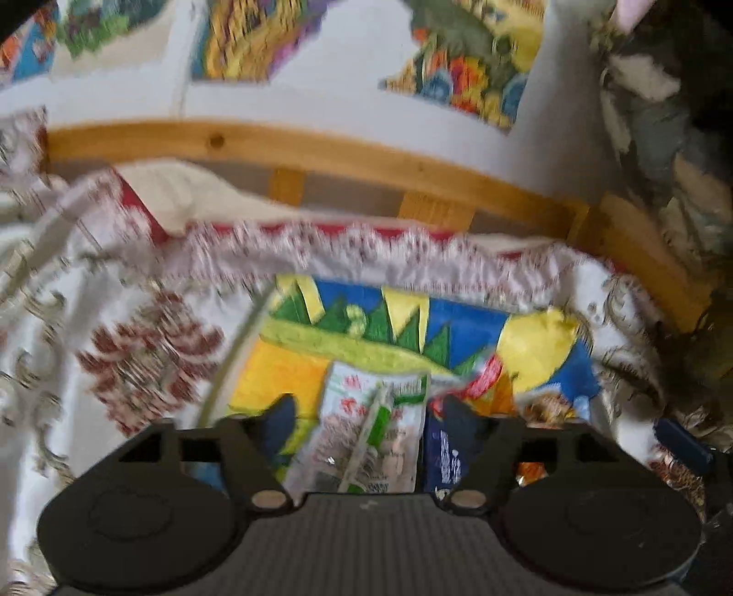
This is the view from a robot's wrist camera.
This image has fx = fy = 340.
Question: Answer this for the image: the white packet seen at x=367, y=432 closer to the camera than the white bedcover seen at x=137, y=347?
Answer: Yes

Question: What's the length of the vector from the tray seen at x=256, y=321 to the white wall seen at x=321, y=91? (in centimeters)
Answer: 34.7

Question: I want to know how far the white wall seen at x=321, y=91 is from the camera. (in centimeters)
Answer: 41.2

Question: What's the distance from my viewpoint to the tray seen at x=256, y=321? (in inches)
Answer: 12.8

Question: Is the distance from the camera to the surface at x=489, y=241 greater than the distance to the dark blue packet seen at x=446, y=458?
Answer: Yes

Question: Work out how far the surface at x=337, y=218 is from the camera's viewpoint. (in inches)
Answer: 15.6

